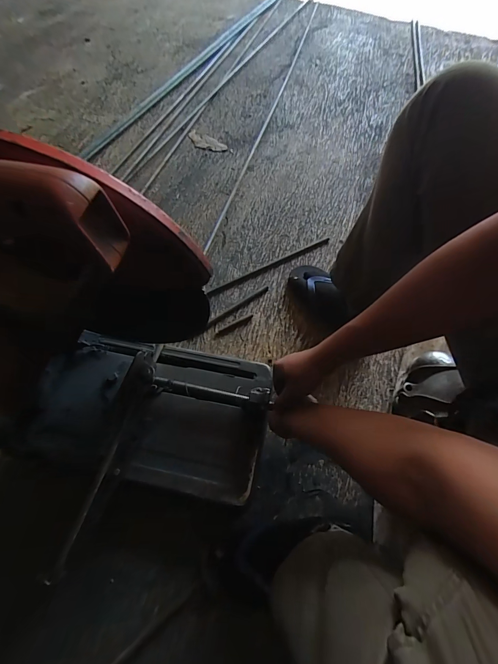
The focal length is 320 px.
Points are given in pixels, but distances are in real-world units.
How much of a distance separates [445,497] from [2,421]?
61.7cm

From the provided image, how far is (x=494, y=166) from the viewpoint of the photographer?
0.39 m

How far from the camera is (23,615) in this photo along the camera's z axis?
465 millimetres

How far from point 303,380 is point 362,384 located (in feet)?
0.95

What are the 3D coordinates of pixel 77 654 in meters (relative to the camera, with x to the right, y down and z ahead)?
(-0.249, 0.469, 0.460)

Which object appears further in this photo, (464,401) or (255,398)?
(255,398)

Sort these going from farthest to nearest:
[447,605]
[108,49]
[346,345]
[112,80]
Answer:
[108,49]
[112,80]
[346,345]
[447,605]

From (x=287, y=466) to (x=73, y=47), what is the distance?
77.51 inches

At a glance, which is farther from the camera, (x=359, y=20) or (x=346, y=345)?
(x=359, y=20)

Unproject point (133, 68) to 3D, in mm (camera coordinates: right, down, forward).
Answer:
(-480, -1097, 1317)

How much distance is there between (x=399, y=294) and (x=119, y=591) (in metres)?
0.60

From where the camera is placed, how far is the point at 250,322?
74.4 centimetres

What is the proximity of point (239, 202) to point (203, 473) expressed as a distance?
742mm

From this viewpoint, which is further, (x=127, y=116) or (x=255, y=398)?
(x=127, y=116)

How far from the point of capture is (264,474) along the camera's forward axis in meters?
0.59

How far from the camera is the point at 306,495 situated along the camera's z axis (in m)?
0.57

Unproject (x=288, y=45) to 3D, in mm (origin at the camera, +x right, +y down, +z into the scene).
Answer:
(176, -1293, 1425)

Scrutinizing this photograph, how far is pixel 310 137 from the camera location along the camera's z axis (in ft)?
3.58

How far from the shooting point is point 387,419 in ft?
1.12

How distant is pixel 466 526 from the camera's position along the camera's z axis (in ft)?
0.70

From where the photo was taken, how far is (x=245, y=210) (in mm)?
917

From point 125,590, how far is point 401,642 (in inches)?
19.26

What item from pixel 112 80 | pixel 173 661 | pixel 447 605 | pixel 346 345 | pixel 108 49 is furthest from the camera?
pixel 108 49
